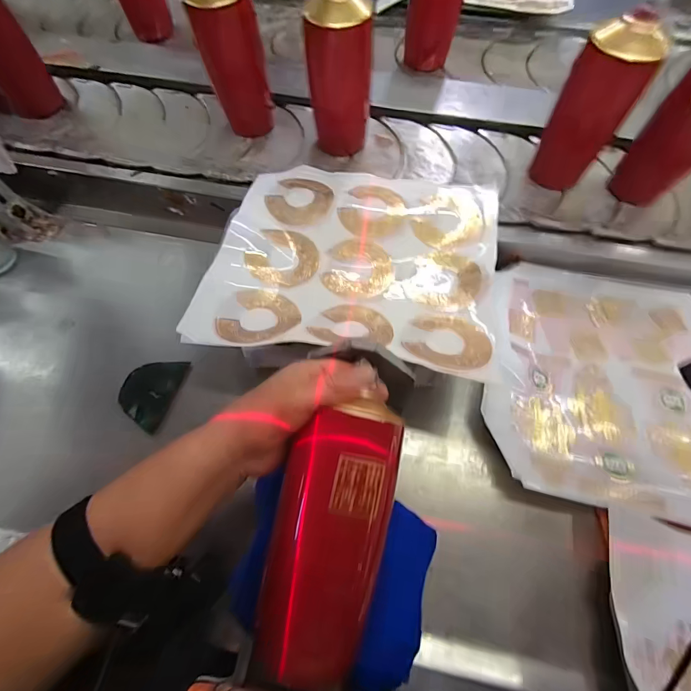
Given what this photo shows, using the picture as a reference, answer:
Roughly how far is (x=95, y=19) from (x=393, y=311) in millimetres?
828

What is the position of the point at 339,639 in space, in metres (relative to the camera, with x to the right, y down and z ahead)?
(-0.004, 0.199, 0.252)

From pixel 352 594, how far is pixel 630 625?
0.244 m

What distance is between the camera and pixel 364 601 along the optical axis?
261 millimetres

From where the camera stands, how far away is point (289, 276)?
0.424 metres

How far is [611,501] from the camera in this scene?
346 mm

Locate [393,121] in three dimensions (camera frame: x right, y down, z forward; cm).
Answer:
(7.4, -34.3, 57.2)

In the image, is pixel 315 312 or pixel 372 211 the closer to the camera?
pixel 315 312

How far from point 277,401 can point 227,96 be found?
46.0 centimetres

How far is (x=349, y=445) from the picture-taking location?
0.254 meters

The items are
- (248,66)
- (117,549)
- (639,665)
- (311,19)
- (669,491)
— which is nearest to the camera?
(117,549)

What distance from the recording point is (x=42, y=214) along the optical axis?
521 mm

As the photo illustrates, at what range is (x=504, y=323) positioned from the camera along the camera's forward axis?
0.438 m

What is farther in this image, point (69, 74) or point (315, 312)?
point (69, 74)

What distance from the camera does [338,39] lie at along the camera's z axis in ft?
1.394

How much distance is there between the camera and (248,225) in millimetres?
443

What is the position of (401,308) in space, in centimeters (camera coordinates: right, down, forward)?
(6.0, -4.0, 40.0)

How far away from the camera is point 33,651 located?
0.702 ft

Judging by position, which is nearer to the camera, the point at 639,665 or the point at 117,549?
the point at 117,549

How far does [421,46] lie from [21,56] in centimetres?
59.9

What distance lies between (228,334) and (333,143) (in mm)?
334

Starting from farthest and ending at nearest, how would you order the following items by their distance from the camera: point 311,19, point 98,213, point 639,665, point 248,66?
point 98,213 → point 248,66 → point 311,19 → point 639,665

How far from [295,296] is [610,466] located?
0.360 meters
